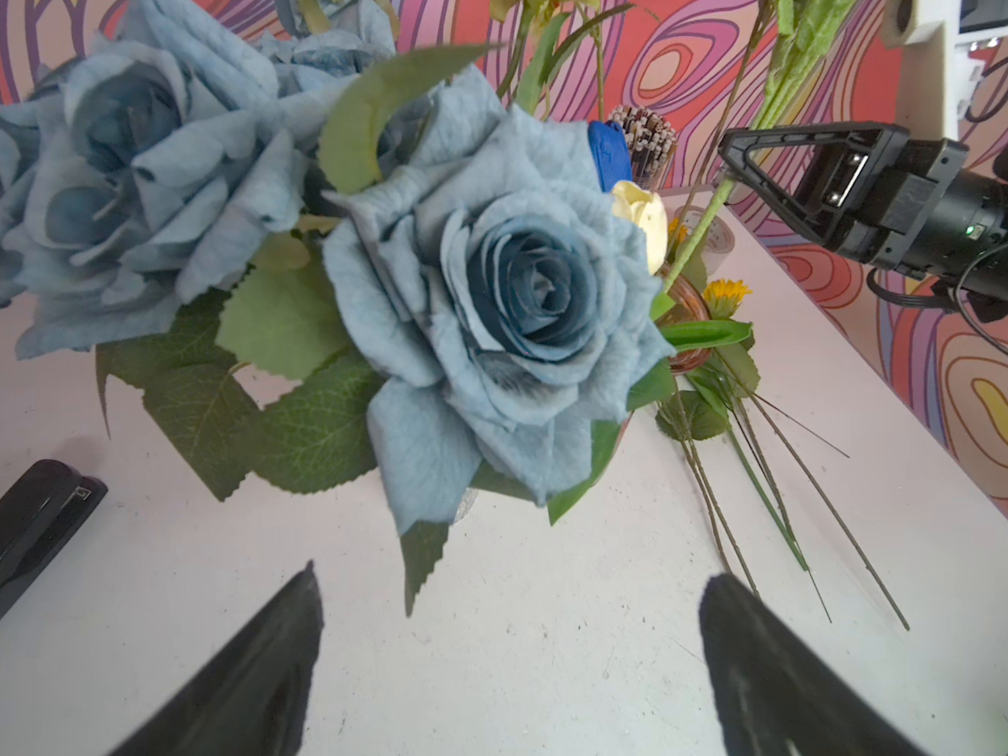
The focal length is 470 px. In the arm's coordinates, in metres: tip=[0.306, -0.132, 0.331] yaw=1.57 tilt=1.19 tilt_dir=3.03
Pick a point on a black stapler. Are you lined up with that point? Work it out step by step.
Black stapler: at (8, 552)
Where the gripper would land if it went straight down: (398, 711)
Gap right in the image ≈ -0.262 m
Gap up in the image ≈ 0.072 m
Image right, in the arm's axes = (cos(yaw), sin(yaw)) = (cos(1.57), sin(1.57)) = (0.001, 1.000)
Image up, in the arm's axes = (-sin(yaw), cos(yaw)) = (-1.000, 0.001)
Move = gap right * image right + gap up * image up = -0.262 * (0.001, 1.000) + 0.072 * (-1.000, 0.001) = (-0.072, -0.262) m
Target = tip + move = (0.306, -0.132) + (-0.072, -0.262) = (0.234, -0.394) m
Distance to move = sqrt((-0.072)^2 + (-0.262)^2) = 0.272 m
Lined up (within 0.02 m)? 0.272 >= 0.02, so no
